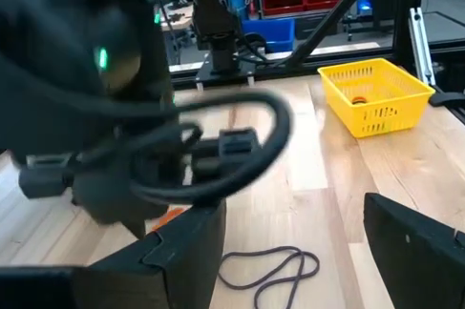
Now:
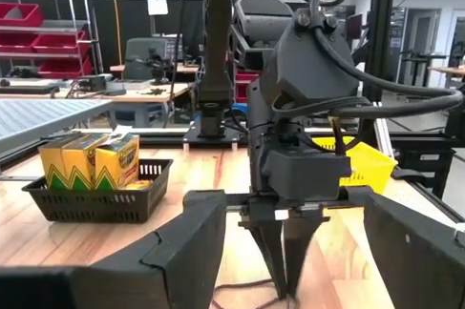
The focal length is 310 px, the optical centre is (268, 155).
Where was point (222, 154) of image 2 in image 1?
[238, 90]
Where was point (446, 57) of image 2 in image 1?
out of view
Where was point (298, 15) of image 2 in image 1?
moved
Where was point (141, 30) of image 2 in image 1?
out of view
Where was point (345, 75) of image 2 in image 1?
moved
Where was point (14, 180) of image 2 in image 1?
hidden
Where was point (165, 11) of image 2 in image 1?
out of view
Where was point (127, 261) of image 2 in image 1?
on the gripper
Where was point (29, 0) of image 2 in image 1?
out of view
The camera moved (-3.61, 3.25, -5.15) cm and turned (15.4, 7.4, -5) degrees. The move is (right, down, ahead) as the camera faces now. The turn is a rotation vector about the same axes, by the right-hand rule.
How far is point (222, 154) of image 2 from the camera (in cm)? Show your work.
Match in image 1: (238, 90)
Lens distortion: small
Without the rotation = (238, 90) rotated by (-15.4, -7.4, 5) degrees = (200, 170)
Shift in x = 200 - 222 = -22 px
Pixels from centre = 200 - 268 = -68 px
Depth = (focal length * move right - pixels from centre * move ahead) / shift = (310 * (-3.61) - (-68) * (-5.15)) / (-22) = (-1119.1 - 350.2) / (-22) = -1469.3 / (-22) = 66.8 cm
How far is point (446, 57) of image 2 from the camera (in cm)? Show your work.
Match in image 1: out of view, so can't triangulate
Depth by eye ≈ 448.5 cm
